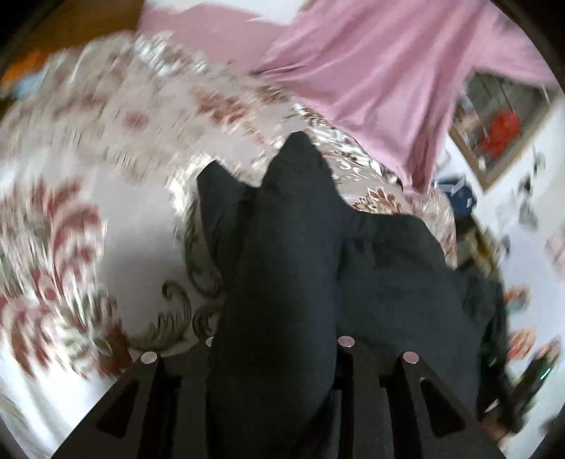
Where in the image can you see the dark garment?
[282, 268]

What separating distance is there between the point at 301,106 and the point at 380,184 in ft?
1.560

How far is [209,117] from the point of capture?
0.292m

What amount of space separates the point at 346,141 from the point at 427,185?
0.538 m

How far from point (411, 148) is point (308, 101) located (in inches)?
23.84

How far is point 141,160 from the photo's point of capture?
0.172 metres

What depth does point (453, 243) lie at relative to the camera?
824mm

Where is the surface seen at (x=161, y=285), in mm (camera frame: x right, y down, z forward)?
(-83, 27, 136)

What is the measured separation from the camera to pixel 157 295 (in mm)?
131

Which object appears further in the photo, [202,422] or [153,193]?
[153,193]

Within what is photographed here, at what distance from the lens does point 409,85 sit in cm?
67.6

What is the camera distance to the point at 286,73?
791mm

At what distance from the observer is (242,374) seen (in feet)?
0.211

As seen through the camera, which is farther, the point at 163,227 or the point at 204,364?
the point at 163,227

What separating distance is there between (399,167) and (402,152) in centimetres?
8.7

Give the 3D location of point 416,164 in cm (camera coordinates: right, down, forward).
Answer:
(76.3, -45.8, 97.4)

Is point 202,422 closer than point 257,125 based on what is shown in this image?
Yes

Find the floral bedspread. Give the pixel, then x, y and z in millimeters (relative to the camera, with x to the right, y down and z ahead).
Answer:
(117, 219), at (-126, -21, 134)

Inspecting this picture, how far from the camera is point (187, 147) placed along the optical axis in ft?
0.738
